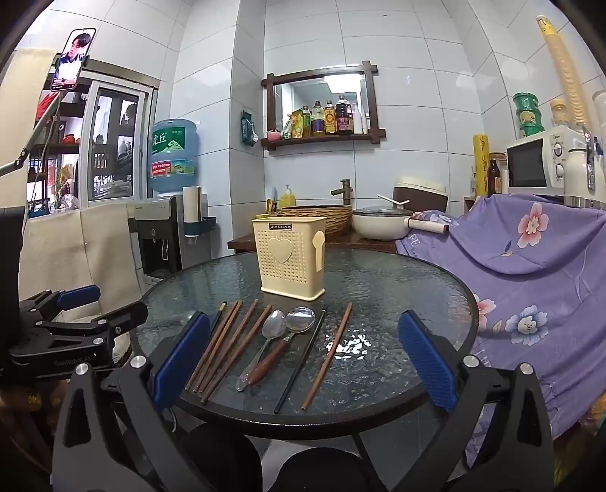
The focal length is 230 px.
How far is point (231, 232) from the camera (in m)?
1.184
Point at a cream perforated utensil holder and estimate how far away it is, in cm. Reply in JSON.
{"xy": [289, 243], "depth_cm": 43.6}
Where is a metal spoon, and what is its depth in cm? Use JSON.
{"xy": [274, 327], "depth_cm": 32.6}
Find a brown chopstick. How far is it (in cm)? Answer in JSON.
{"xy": [348, 310], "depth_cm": 38.7}
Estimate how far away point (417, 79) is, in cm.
106.9
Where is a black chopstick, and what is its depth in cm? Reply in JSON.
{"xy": [322, 315], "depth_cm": 38.2}
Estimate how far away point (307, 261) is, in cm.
42.8
